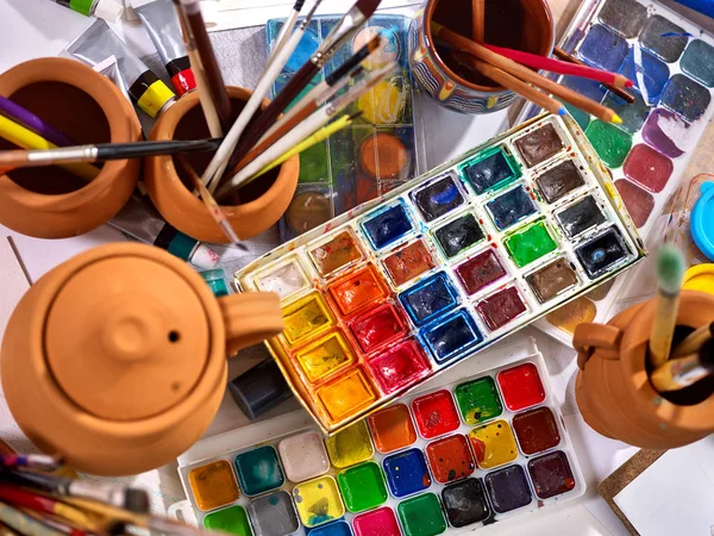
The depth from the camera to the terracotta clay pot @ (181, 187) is 60.0 cm.
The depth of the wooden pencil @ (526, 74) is 62.8 cm.
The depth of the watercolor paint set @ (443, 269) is 68.5 cm.
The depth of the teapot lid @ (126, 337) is 52.2 cm.
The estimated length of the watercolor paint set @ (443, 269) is 21.4 cm.
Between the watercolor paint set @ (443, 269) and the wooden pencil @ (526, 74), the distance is 12.3 cm.
